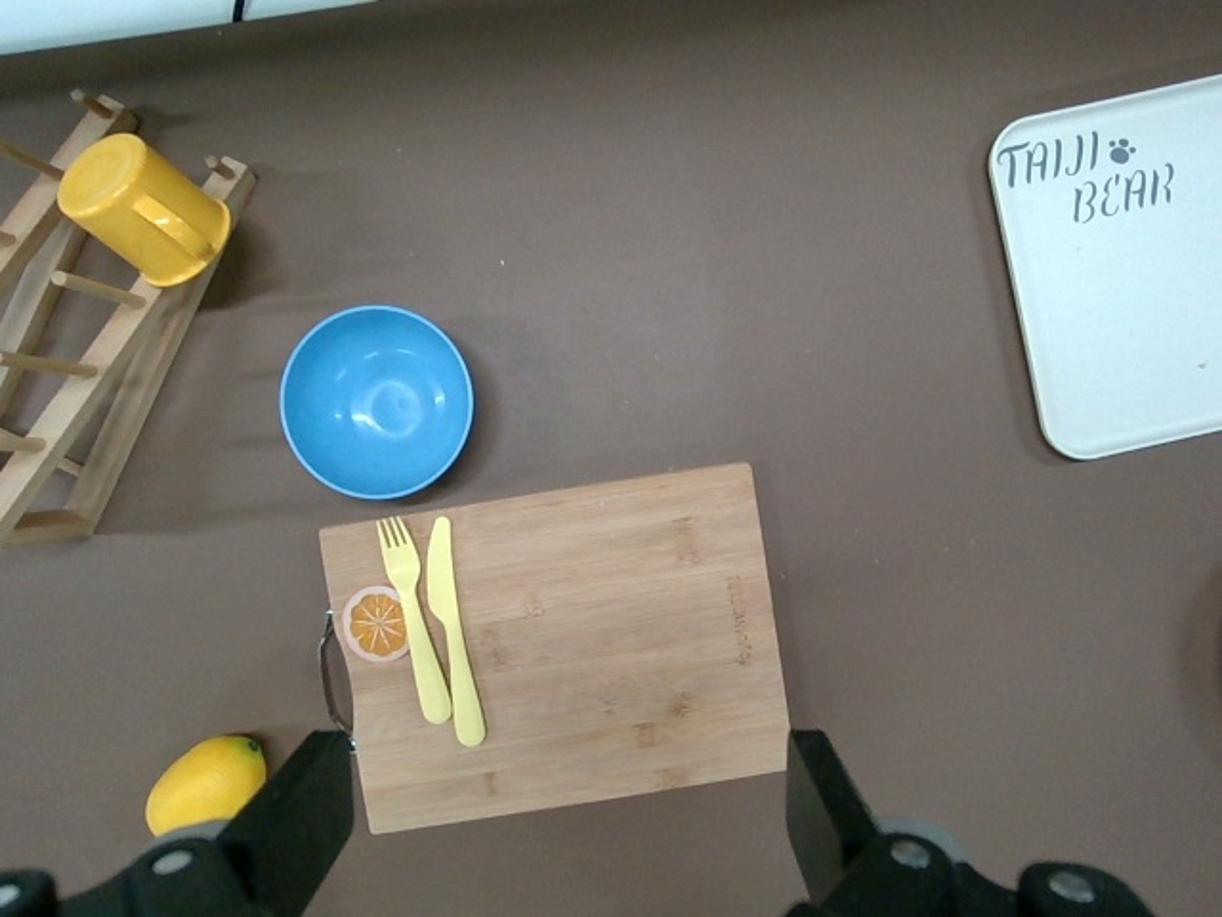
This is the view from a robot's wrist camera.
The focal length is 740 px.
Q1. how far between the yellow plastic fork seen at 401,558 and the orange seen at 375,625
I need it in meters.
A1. 0.055 m or so.

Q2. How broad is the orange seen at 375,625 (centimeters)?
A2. Best guess: 4.8 cm.

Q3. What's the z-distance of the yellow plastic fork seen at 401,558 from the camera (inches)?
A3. Roughly 21.7 in.

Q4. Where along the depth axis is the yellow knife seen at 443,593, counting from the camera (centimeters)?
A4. The depth is 55.3 cm.

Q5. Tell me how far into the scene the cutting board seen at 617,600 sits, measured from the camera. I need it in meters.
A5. Approximately 0.557 m.

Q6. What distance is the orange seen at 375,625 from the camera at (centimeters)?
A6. Approximately 55.3 cm.

